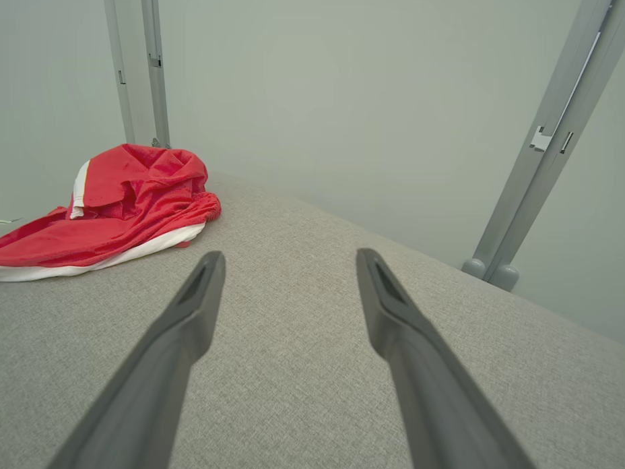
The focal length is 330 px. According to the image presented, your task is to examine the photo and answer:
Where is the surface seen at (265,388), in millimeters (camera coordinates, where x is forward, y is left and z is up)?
(235, 33, -110)

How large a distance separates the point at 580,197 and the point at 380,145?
0.340 meters

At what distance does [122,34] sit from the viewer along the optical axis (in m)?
0.843

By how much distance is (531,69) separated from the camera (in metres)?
0.525

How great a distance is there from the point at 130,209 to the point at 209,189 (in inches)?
5.78

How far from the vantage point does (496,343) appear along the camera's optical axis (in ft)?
1.010

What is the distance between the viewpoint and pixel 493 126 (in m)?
0.581

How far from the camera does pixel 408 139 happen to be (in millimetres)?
662

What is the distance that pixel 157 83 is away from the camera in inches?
37.72

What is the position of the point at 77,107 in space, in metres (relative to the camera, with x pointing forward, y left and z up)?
(0.821, 0.632, 0.343)

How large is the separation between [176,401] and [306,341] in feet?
0.708

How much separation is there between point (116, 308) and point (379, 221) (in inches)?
23.00

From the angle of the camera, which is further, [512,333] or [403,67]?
[403,67]

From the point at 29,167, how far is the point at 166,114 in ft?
1.362

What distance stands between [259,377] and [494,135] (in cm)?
55.6

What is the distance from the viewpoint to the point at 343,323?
298mm

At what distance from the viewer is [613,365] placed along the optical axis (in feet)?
1.034

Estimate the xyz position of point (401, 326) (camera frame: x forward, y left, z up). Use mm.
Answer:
(79, -20, -21)

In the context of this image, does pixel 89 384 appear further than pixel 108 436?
Yes

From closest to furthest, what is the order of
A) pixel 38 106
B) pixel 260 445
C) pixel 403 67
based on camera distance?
pixel 260 445
pixel 403 67
pixel 38 106

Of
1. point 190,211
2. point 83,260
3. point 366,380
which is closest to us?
point 366,380

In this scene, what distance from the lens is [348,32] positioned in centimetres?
64.3

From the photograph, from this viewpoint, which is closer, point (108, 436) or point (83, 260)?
point (108, 436)
